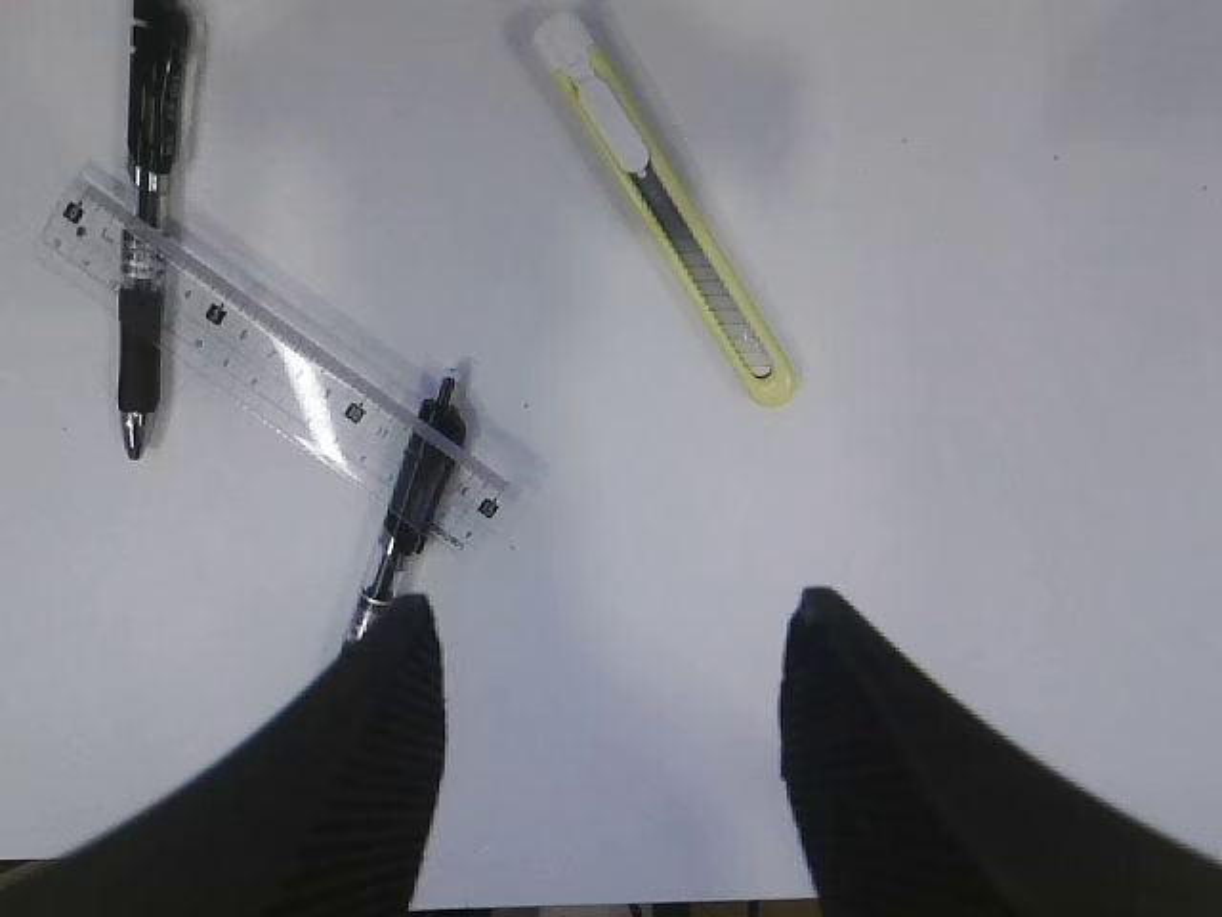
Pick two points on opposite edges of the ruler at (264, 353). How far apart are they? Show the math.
Real size: about 15.8 cm
Opposite edges: (57, 205), (493, 517)
Size in pixels = sqrt((493 - 57)^2 + (517 - 205)^2) = 536 px
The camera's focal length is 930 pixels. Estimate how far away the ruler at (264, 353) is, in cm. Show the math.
Distance from the camera = focal length * real size / size in pixels = 930 * 15.8 / 536 = 27.4 cm
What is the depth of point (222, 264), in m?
0.290
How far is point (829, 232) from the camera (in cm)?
27.7
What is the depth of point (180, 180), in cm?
28.6
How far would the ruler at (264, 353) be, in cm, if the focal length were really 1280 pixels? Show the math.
Distance from the camera = focal length * real size / size in pixels = 1280 * 15.8 / 536 = 37.7 cm
